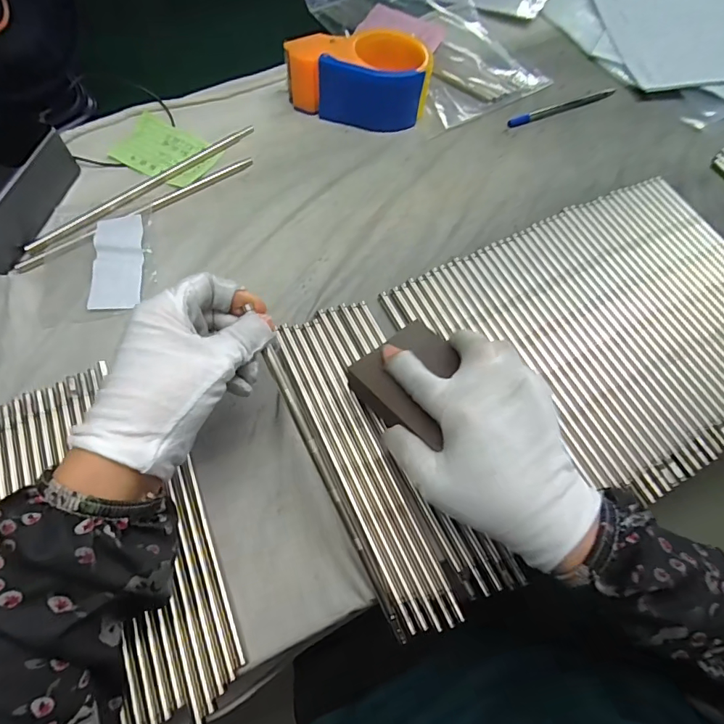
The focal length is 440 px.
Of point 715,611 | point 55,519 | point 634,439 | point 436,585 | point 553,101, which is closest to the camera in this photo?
point 55,519

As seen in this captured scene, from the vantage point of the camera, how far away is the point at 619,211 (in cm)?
42.6

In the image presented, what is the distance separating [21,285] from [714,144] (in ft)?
2.297

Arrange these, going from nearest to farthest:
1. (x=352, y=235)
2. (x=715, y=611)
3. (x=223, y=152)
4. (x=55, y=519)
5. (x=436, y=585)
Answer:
(x=55, y=519) → (x=715, y=611) → (x=436, y=585) → (x=352, y=235) → (x=223, y=152)

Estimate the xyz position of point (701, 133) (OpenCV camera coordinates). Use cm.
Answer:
(37.5, -25.2, 48.9)

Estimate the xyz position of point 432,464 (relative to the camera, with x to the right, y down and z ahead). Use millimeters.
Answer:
(41, 59, 256)

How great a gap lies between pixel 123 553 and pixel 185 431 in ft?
0.193

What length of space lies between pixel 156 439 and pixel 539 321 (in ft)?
1.004

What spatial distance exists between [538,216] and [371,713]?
0.442 metres

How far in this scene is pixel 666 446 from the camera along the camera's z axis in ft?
1.092

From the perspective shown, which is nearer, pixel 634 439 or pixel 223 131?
pixel 634 439

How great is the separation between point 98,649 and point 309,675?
0.925 feet

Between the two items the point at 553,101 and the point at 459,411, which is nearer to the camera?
the point at 459,411

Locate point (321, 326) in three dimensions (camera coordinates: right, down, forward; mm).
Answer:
(-34, -30, 365)

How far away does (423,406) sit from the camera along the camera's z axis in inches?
10.81

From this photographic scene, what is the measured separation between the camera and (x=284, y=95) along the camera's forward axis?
482 mm

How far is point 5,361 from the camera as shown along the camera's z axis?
0.345 metres

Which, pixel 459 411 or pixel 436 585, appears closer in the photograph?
pixel 459 411

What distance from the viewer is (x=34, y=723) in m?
0.179

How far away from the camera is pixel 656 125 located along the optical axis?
1.604 ft

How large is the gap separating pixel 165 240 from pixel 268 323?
203mm

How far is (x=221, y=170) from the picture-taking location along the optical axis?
43.9cm

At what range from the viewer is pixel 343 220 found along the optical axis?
16.23 inches
